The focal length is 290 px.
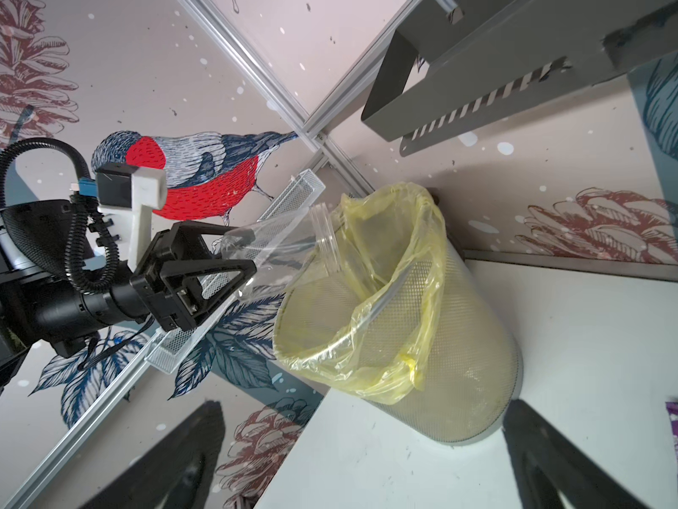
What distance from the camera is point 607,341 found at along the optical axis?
335 mm

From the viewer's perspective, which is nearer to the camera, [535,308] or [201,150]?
[535,308]

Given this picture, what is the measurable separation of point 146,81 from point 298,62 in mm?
301

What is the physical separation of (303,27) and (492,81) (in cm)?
43.7

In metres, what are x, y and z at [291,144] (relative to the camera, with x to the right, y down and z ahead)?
(-0.112, -0.251, 0.705)

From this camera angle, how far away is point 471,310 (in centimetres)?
33.0

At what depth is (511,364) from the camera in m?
0.374

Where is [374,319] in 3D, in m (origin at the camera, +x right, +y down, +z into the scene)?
(0.034, 0.054, 0.256)

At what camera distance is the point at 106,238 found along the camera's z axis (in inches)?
11.34

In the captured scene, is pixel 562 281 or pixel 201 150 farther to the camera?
pixel 201 150

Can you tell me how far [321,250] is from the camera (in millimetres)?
323

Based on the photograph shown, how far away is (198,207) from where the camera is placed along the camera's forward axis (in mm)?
642

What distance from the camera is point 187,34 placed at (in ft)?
2.002

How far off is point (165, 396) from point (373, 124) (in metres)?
0.672

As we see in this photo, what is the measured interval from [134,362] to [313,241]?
0.502 metres

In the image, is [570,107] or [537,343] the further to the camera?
[537,343]

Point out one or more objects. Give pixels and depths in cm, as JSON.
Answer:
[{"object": "yellow liner", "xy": [399, 221], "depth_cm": 42.0}]

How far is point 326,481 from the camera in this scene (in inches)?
21.28
